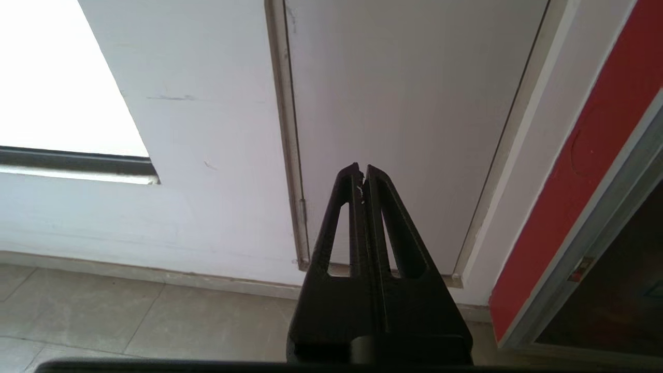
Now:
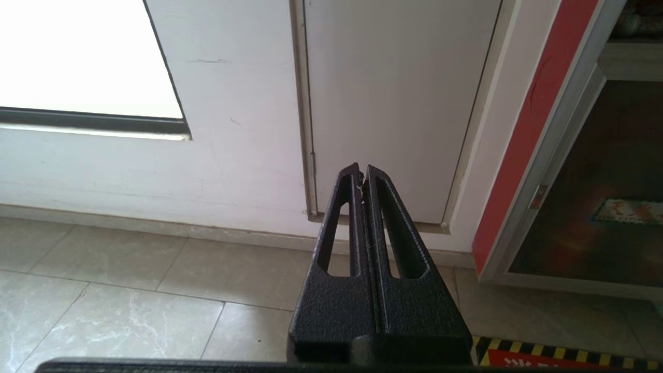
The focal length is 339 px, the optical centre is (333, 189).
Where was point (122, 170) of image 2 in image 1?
[83, 214]
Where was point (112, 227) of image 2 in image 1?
[79, 271]
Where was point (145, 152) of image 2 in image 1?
[108, 195]
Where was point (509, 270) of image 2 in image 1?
[537, 341]
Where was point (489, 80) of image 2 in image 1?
[518, 122]
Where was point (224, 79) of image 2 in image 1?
[192, 118]
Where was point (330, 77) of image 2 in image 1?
[321, 116]
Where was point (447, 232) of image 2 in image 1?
[459, 285]
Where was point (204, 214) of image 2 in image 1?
[181, 260]
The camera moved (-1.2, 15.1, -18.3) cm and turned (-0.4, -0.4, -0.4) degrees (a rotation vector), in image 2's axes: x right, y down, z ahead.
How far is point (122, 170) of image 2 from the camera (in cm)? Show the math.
Same point in image 1: (83, 214)
Lens distortion: small
Corrected for the turn = (83, 214) rotated by (0.4, 0.4, 0.4) degrees = (87, 210)
Disparity in y = 210 − 170 = 40 px
Pixels from centre = 210 − 189 = 21 px
Depth = (focal length × move down − pixels from centre × move ahead) ÷ disparity = (339 × 15.1 − 21 × (-18.3)) ÷ 40 = (5118.9 − (-384.3)) ÷ 40 = 5503.2 ÷ 40 = 137.6 cm
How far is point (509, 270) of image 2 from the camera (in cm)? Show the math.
Same point in image 1: (537, 341)
Lens distortion: small
Corrected for the turn = (537, 341) rotated by (0.4, 0.4, 0.4) degrees = (539, 340)
Disparity in y = 340 − 270 = 70 px
Pixels from centre = 340 − 189 = 151 px
Depth = (focal length × move down − pixels from centre × move ahead) ÷ disparity = (339 × 15.1 − 151 × (-18.3)) ÷ 70 = (5118.9 − (-2763.3)) ÷ 70 = 7882.2 ÷ 70 = 112.6 cm
